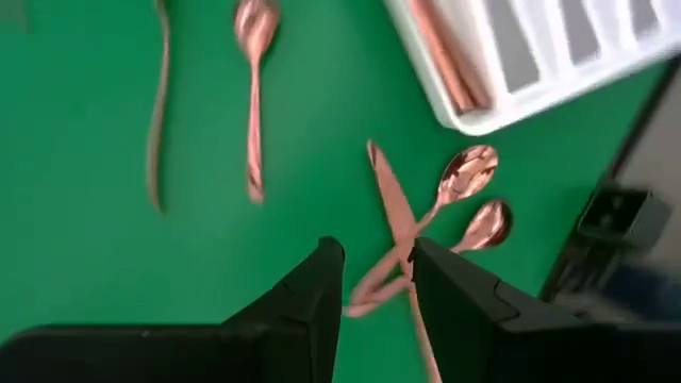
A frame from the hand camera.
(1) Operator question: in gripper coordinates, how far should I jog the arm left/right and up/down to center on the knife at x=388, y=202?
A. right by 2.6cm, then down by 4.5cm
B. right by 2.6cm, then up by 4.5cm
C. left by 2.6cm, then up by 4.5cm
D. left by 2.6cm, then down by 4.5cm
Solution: A. right by 2.6cm, then down by 4.5cm
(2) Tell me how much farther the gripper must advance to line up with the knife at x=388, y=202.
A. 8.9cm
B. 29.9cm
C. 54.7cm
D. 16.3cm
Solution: D. 16.3cm
